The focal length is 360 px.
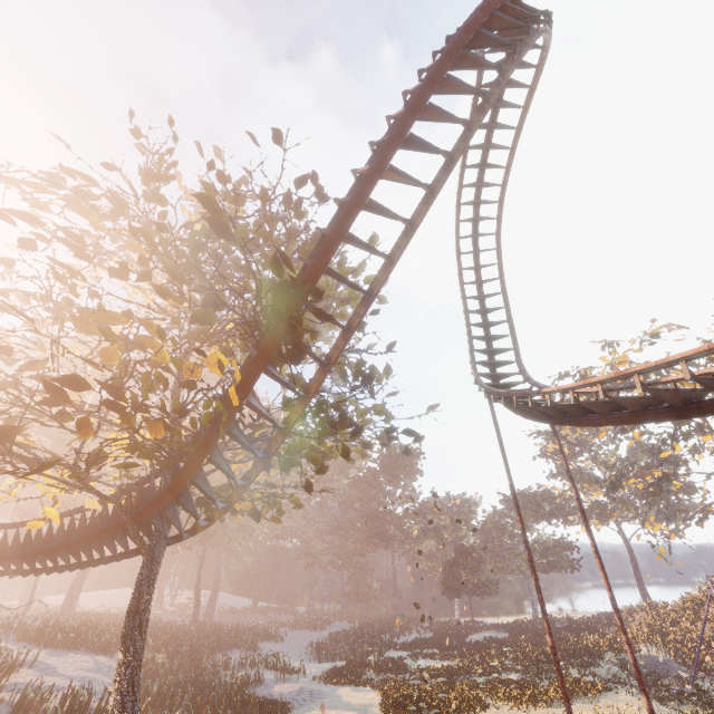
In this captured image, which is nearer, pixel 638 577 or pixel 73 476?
pixel 73 476

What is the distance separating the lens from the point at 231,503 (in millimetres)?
9281

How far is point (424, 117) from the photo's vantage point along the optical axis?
8.54 m

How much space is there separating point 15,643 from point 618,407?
37.2 m

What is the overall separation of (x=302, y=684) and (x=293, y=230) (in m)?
27.9

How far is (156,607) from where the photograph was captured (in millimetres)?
68500

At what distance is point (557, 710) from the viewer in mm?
17469

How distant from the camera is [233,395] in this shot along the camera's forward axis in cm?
742

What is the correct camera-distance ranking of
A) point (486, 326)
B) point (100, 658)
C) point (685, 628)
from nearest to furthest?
point (486, 326) → point (100, 658) → point (685, 628)

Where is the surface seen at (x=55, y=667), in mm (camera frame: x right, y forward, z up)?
(-17289, 20453, -17801)

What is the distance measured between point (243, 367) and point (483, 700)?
22.4 metres

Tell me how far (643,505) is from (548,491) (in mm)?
12022

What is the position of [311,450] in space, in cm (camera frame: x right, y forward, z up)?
(-162, 1279, -334)

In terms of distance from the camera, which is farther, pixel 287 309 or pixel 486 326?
pixel 486 326

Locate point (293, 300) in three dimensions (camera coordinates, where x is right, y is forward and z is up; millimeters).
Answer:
(-1266, 7168, 1131)

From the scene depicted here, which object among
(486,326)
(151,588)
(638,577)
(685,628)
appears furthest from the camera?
(638,577)

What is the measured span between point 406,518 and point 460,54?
57706 millimetres

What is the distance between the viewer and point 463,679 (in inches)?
914

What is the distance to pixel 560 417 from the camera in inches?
440

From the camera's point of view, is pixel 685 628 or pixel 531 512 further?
pixel 531 512

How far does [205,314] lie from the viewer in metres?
8.12

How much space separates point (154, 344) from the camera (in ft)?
24.5

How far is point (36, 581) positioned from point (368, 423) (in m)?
49.3
